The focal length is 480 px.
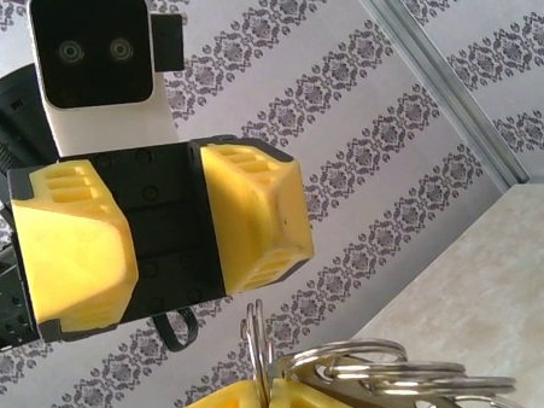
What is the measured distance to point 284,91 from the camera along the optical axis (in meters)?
0.79

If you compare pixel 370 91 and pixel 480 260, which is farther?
pixel 370 91

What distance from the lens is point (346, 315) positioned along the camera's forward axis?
81.8 cm

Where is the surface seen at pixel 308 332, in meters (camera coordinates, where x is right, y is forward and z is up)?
(0.062, 0.807, -0.221)

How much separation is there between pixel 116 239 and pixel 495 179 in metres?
0.87

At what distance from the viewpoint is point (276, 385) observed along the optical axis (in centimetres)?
8.6

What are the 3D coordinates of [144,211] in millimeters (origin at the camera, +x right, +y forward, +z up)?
(-52, 191, -3)

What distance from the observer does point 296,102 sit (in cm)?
79.4

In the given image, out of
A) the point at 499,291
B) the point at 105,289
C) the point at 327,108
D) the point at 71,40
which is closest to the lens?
the point at 105,289

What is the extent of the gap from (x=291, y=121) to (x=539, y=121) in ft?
1.24

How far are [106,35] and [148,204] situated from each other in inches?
2.61

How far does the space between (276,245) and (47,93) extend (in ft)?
0.37

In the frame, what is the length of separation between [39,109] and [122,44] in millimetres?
82

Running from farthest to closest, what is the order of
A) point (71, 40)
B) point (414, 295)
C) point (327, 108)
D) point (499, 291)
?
point (327, 108) → point (414, 295) → point (499, 291) → point (71, 40)

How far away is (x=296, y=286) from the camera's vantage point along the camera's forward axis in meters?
0.80

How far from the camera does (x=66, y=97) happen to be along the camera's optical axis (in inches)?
7.23

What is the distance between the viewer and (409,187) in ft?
2.74

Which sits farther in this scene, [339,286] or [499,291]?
[339,286]

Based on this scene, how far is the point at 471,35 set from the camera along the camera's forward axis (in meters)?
0.72

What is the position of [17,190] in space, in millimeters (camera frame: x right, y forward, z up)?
(-73, 134, 4)

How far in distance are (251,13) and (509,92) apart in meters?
0.42

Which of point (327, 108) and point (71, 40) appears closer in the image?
point (71, 40)

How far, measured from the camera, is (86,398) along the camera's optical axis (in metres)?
0.74
